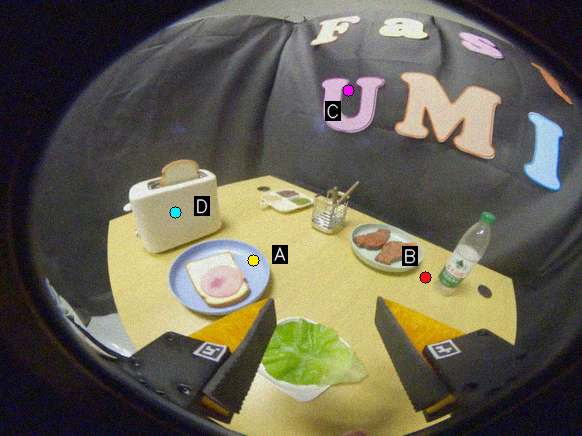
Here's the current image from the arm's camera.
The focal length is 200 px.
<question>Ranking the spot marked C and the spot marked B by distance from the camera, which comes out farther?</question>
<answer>The spot marked C</answer>
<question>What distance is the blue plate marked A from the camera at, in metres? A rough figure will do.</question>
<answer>~0.42m</answer>
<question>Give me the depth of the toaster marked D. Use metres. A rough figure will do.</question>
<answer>~0.40m</answer>
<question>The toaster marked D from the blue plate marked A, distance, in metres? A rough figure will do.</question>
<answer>~0.22m</answer>
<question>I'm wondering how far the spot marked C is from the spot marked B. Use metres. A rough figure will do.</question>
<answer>~0.82m</answer>
